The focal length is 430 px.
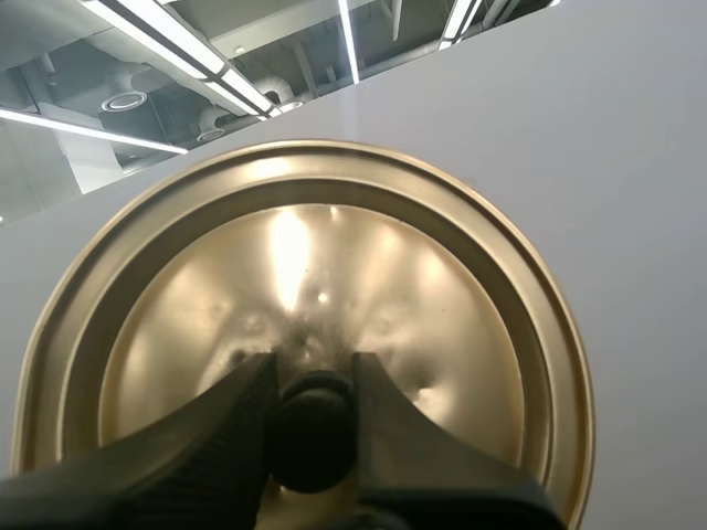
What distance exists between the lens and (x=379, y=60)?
2.12 m

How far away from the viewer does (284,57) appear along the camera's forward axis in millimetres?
1912

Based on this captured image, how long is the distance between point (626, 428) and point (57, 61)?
2107 millimetres

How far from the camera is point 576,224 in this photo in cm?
33.4

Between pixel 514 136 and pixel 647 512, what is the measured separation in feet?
0.93

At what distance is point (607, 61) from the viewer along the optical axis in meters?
0.36

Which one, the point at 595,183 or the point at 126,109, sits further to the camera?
the point at 126,109

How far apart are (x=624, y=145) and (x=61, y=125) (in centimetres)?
208.4

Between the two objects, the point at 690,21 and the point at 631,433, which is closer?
the point at 631,433

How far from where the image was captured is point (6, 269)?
13.73 inches

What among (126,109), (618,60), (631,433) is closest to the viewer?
(631,433)

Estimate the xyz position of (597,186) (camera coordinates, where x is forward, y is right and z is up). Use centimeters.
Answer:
(33.8, 18.8, 5.8)

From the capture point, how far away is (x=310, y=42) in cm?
195.2

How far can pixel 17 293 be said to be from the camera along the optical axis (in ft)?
1.13

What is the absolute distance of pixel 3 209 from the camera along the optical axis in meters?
1.76

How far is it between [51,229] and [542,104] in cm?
41.9

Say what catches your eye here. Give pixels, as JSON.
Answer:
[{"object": "gold lid", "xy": [322, 266]}]

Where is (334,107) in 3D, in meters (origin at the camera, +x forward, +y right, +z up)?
(0.360, -0.021, 0.127)
